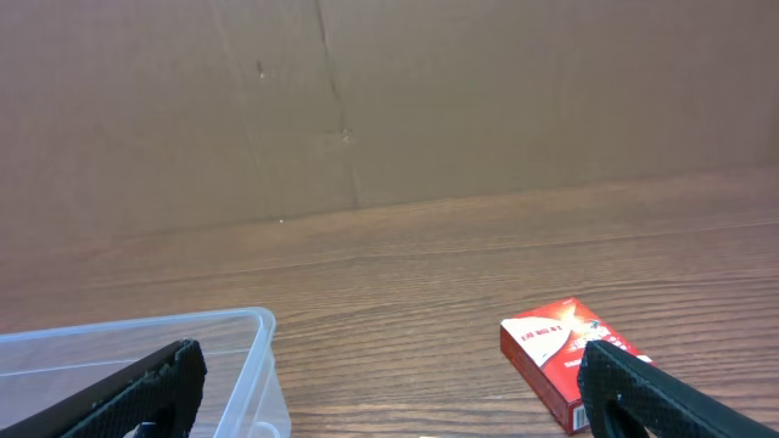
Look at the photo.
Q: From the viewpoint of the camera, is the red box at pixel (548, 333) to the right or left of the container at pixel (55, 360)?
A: right
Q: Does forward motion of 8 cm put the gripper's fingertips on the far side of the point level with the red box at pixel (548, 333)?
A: no
